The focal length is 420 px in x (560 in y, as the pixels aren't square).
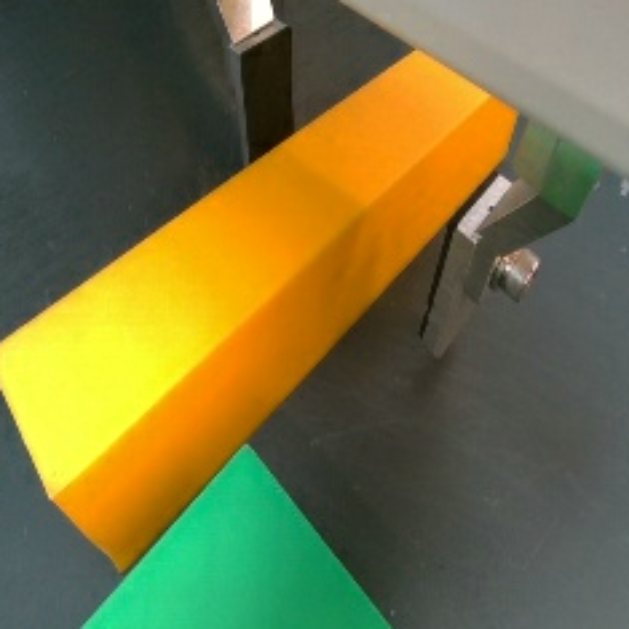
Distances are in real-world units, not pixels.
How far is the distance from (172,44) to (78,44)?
3.3 centimetres

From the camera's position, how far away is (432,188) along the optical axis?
0.485 feet

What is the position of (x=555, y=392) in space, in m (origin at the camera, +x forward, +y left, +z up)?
(0.131, -0.077, -0.019)

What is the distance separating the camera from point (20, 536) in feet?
0.36

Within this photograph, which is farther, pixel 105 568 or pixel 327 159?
pixel 327 159

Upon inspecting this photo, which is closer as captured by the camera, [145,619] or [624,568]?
[145,619]

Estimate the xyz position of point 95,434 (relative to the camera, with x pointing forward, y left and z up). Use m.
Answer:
(0.084, 0.044, -0.018)

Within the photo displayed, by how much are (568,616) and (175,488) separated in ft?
0.33

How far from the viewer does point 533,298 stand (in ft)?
0.50

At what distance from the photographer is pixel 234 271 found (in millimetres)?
108

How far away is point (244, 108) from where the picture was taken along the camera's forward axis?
5.05 inches

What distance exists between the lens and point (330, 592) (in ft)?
0.25

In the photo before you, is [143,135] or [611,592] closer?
[611,592]

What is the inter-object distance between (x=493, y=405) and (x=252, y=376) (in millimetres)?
75

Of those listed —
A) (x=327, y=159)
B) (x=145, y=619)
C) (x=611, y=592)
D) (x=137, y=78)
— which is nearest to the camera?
(x=145, y=619)

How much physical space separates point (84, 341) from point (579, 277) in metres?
0.17

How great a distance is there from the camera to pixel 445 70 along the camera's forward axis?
162 mm

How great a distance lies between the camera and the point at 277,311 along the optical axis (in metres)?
0.11

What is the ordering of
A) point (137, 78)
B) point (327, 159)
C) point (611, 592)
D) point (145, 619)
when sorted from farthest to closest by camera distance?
1. point (137, 78)
2. point (327, 159)
3. point (611, 592)
4. point (145, 619)

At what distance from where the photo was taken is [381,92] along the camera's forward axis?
0.503 ft

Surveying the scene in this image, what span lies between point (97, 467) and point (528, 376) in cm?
12.4

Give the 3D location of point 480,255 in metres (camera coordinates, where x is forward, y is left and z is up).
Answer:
(0.110, -0.044, 0.012)

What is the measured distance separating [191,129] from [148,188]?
25 mm
